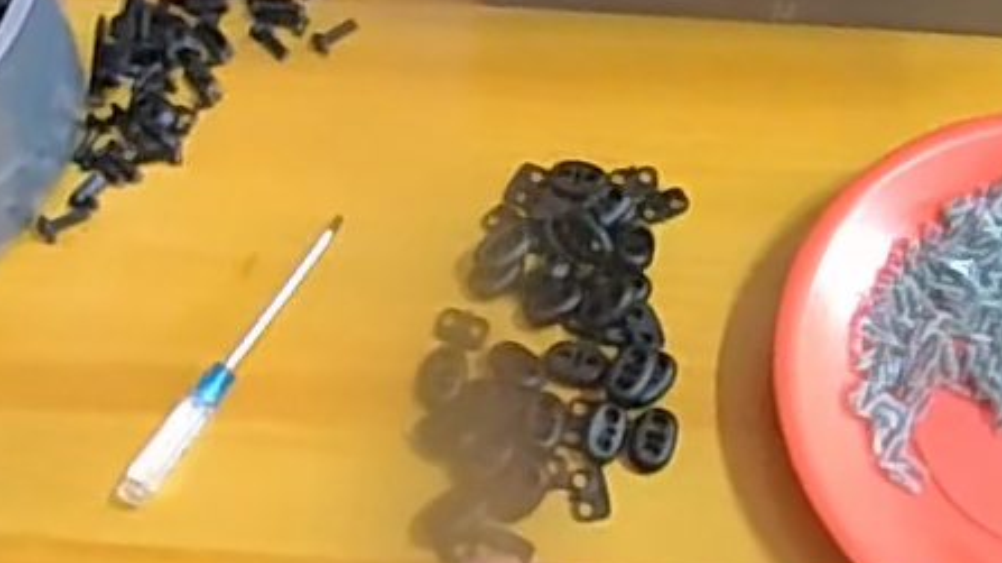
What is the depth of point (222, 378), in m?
0.460
